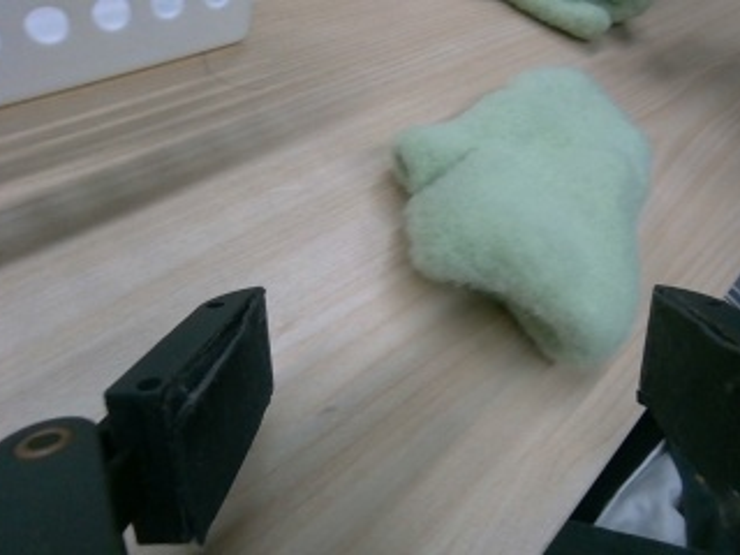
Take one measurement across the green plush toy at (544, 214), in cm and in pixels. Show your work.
Actual size ≈ 7.0 cm
Opposite edges: (407, 202), (635, 222)
Apparent size = sqrt((635 - 407)^2 + (222 - 202)^2) = 229 px
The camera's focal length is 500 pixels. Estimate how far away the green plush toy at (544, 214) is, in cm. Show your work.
Depth = focal length * actual size / apparent size = 500 * 7.0 / 229 = 15.3 cm
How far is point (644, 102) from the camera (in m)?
0.234
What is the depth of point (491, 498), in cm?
12.1
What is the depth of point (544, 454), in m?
0.131
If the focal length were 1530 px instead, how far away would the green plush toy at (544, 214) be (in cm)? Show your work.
Depth = focal length * actual size / apparent size = 1530 * 7.0 / 229 = 46.8 cm
